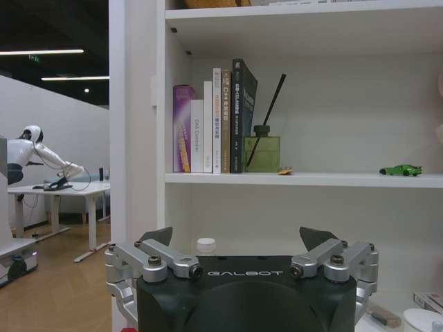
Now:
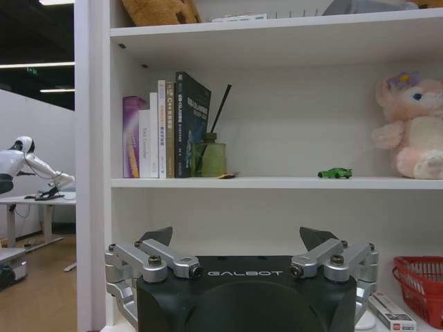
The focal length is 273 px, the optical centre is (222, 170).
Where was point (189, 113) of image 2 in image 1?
[243, 103]
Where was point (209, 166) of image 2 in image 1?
[260, 161]
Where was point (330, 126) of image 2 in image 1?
[384, 120]
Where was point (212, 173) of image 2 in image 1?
[264, 168]
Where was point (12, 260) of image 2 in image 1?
[23, 250]
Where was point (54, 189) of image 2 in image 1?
[63, 179]
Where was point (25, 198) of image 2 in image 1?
[33, 188]
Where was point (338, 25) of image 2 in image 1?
[420, 9]
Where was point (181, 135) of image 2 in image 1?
[238, 128]
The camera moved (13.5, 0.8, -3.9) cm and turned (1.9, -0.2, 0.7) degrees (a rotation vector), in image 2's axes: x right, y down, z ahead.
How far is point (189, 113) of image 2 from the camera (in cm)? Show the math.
Match in image 1: (243, 103)
Lens distortion: small
With the camera's turn undone = (243, 103) rotated by (-1.9, 0.2, -0.7) degrees = (243, 112)
Disparity in x = 243 - 189 = 54 px
Pixels from centre = 243 - 222 = 21 px
Depth = (focal length * move right - pixels from centre * move ahead) / disparity = (273 * 13.5 - 21 * (-3.9)) / 54 = (3685.5 - (-81.9)) / 54 = 3767.4 / 54 = 69.8 cm
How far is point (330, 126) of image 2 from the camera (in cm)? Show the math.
Match in image 1: (384, 120)
Lens distortion: small
With the camera's turn undone = (384, 120) rotated by (-1.9, 0.2, -0.7) degrees = (384, 127)
Disparity in x = 384 - 330 = 54 px
Pixels from centre = 384 - 222 = 162 px
Depth = (focal length * move right - pixels from centre * move ahead) / disparity = (273 * 13.5 - 162 * (-3.9)) / 54 = (3685.5 - (-631.8)) / 54 = 4317.3 / 54 = 80.0 cm
